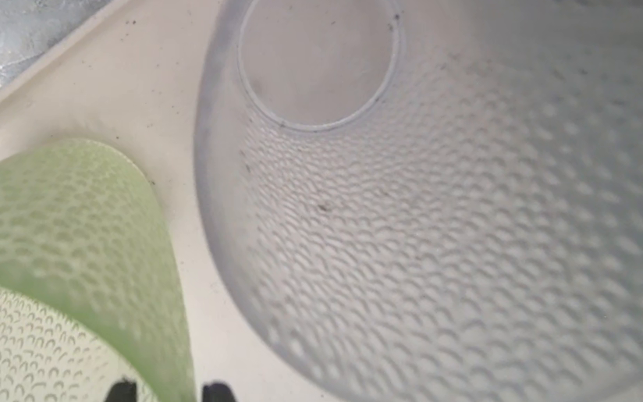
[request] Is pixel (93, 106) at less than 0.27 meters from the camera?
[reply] yep
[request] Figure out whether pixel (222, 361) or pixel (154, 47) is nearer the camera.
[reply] pixel (154, 47)
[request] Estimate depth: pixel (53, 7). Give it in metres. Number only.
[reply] 0.140
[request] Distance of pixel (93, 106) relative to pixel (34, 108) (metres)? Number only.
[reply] 0.019
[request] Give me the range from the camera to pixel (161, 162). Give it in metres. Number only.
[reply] 0.163
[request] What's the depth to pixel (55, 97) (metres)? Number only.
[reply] 0.147
